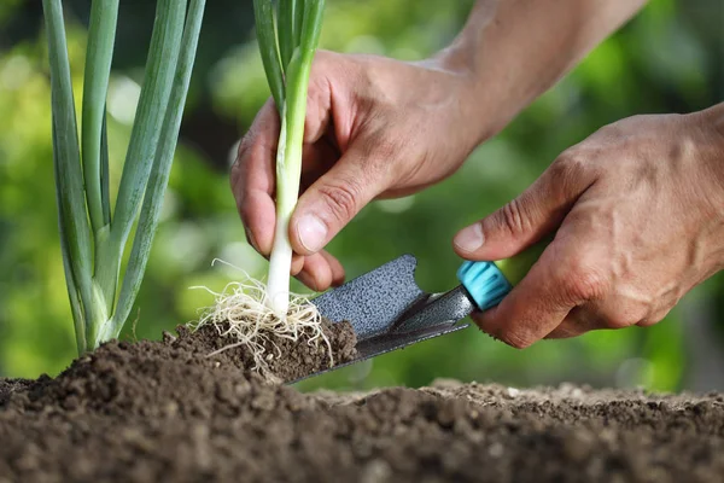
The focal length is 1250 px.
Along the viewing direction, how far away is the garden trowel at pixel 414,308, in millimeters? 736 mm
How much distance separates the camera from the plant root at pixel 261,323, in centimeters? 67.7 cm
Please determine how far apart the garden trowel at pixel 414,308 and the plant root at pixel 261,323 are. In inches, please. 4.1 in
